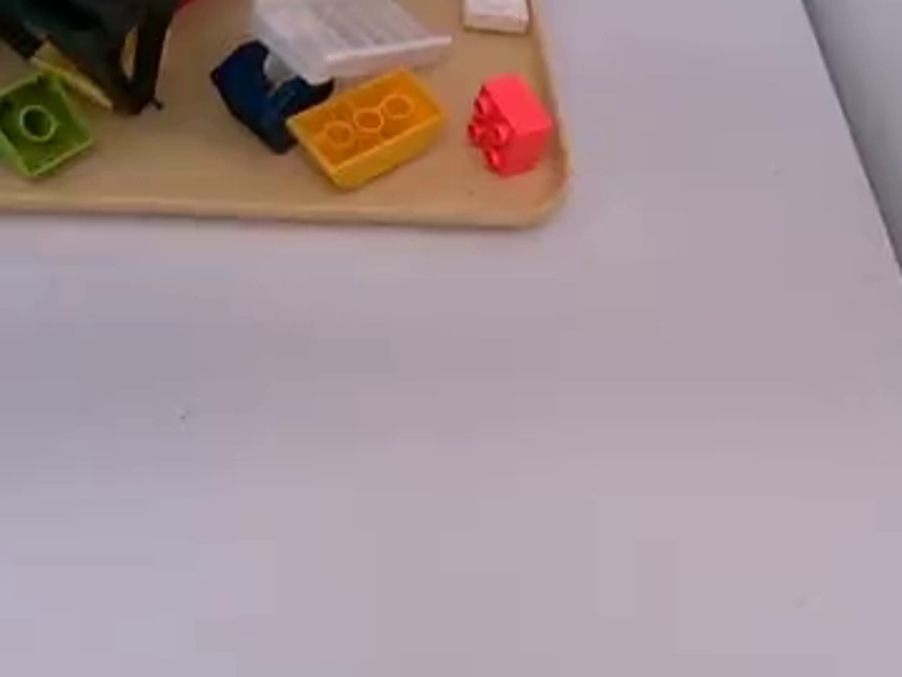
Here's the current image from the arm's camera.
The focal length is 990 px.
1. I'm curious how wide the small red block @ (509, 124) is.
Just about 0.038 m.
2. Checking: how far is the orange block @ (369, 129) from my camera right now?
Depth: 0.424 m.
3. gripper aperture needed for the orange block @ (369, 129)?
I'd say 0.040 m.
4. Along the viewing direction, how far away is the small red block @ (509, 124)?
I'd say 0.438 m.
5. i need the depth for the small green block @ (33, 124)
0.388 m from the camera.
